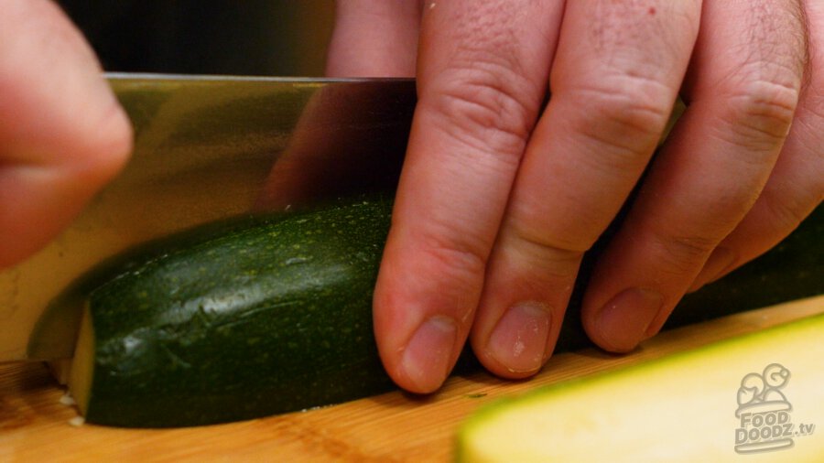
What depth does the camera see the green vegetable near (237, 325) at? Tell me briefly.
0.217 metres, roughly.
